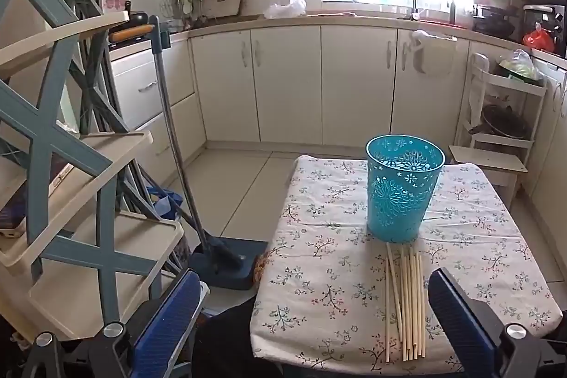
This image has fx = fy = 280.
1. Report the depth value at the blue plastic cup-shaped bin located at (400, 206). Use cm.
43.4
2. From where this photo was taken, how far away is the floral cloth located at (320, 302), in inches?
15.3
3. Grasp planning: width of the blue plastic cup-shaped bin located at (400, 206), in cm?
10.8
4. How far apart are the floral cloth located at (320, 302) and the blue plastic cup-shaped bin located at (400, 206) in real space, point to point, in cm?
19.2
